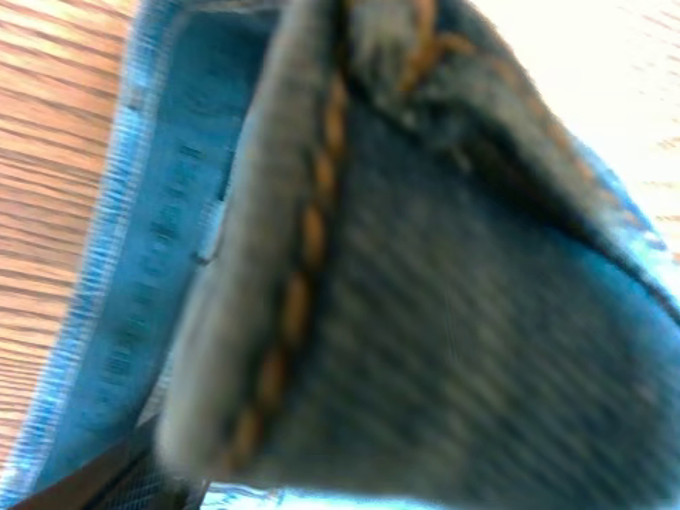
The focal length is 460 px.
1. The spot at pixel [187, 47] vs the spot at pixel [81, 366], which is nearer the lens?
The spot at pixel [187, 47].
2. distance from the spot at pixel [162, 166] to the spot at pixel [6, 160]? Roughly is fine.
2 inches.
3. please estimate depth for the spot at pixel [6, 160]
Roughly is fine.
7 inches.
